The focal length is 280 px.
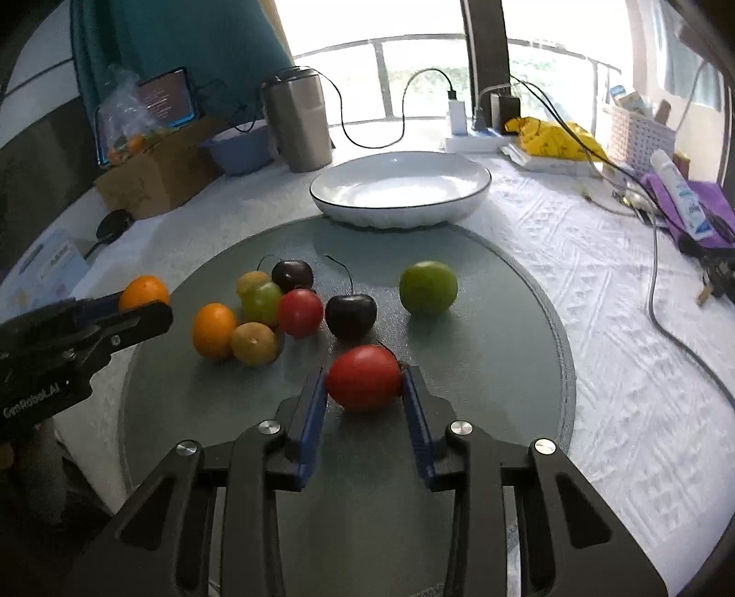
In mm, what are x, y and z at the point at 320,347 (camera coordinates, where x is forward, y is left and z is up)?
(160, 24, -27)

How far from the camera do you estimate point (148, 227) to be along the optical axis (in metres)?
0.387

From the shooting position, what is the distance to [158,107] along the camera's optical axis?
1.232ft

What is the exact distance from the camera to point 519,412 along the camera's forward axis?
0.111m

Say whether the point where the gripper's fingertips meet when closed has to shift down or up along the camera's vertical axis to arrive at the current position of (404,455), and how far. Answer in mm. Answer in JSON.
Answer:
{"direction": "down", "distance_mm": 32}

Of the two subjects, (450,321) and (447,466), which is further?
(450,321)

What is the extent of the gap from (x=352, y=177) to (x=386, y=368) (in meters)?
0.260

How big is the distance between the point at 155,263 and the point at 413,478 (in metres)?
0.357

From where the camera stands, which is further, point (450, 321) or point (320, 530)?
point (450, 321)

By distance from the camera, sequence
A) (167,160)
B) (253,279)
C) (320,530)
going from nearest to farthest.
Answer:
(320,530)
(253,279)
(167,160)

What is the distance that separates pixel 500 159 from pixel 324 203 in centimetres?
28.4

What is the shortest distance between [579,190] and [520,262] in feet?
0.630

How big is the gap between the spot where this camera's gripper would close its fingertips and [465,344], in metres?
0.058

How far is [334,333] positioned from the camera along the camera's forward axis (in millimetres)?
154

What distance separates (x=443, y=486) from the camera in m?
0.064

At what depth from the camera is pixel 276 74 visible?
0.307 metres

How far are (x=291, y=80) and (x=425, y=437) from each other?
0.423 meters

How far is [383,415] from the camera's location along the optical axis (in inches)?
4.95

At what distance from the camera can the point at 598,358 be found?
0.117 meters

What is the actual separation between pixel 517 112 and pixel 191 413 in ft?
1.717

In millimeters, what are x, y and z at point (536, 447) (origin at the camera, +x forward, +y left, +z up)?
(64, -51, -44)

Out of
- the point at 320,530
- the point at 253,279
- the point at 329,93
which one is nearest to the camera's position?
the point at 320,530

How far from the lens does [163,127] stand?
0.341 m

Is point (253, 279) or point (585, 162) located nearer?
point (253, 279)

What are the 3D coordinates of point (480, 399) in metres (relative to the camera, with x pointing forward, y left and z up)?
(0.121, -0.056, -0.047)

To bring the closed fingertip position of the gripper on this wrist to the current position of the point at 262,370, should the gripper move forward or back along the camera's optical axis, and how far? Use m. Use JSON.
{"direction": "forward", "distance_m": 0.025}

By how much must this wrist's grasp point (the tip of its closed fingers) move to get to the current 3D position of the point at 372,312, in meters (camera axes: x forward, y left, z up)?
(0.022, -0.004, 0.030)
